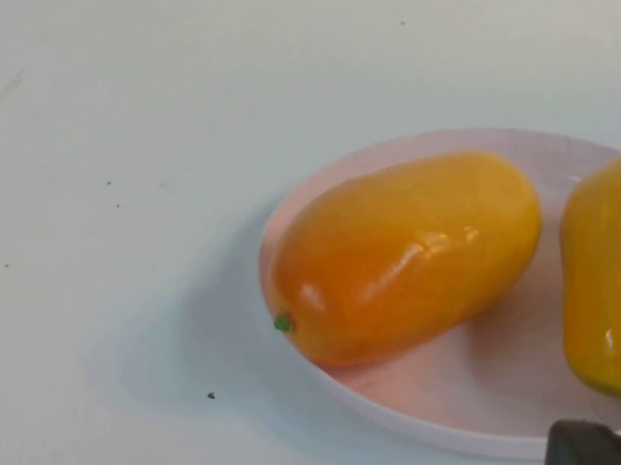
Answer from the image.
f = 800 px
If the robot picked up the mango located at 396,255, which way would it have to carry it in the image to reach the pink plate located at 482,390, down or up?
Answer:
down
Please say whether the mango is narrow enough for gripper fingers that open to 0.036 m. (Y/N)
Answer:
N
